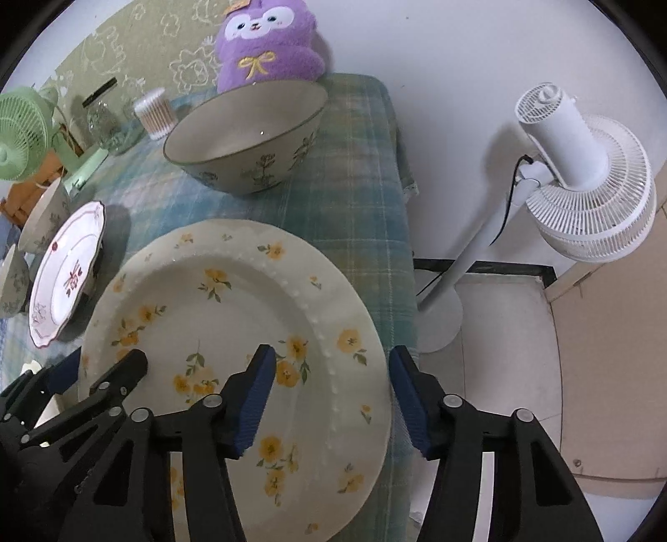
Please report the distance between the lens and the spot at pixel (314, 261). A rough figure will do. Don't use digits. Thirteen centimetres
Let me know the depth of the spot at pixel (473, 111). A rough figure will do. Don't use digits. Thirty-four centimetres
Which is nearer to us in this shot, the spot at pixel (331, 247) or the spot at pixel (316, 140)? The spot at pixel (331, 247)
